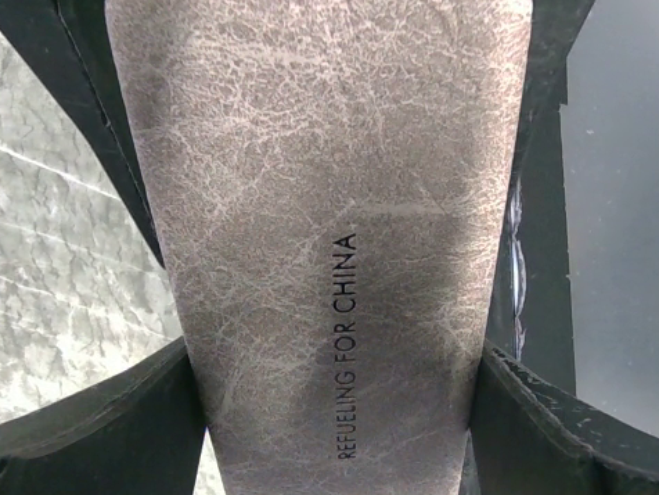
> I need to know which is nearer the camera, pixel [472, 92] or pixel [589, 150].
Pixel [472, 92]
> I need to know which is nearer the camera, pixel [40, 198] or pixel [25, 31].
Pixel [25, 31]
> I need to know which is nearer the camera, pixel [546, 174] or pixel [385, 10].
Pixel [385, 10]
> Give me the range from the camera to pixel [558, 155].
Approx. 45.0 cm
